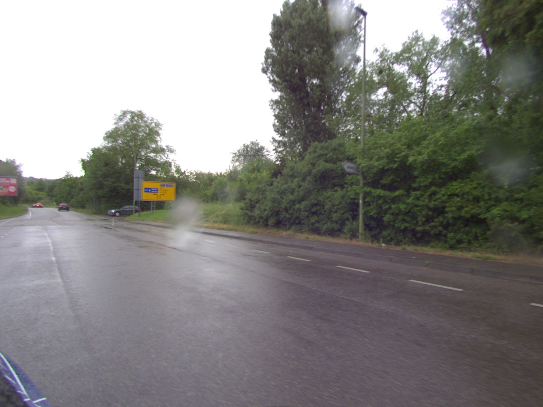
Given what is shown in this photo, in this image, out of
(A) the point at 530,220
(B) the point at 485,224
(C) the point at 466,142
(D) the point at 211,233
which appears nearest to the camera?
(A) the point at 530,220

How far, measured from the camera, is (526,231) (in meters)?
8.53

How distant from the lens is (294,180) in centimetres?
1699

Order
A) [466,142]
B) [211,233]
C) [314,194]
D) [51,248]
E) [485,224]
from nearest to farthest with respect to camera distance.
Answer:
1. [485,224]
2. [466,142]
3. [51,248]
4. [314,194]
5. [211,233]

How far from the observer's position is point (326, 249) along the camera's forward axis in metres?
10.5

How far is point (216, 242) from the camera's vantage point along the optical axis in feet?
44.3

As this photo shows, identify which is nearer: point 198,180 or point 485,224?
point 485,224

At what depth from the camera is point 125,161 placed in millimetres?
55366

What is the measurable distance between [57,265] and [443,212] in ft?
35.6

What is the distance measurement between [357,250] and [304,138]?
22.9 meters

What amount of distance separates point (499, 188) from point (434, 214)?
5.89 ft

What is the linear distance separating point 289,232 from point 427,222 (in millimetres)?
6254

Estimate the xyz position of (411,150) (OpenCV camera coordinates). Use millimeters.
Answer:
(4615, -1684, 10991)

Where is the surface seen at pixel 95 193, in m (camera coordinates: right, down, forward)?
(-27.33, -1.46, 53.53)

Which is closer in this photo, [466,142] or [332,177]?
[466,142]

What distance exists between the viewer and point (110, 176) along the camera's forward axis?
5022 centimetres

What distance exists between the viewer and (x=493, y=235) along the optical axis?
913 cm

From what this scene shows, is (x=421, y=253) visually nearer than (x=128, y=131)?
Yes

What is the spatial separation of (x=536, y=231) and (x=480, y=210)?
4.31 ft

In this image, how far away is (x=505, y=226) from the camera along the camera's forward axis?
8.43 meters

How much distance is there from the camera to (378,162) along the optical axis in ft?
36.2

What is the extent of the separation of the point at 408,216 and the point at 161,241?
31.6 feet

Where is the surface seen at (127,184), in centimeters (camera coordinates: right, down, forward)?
(-2242, -292, 5338)
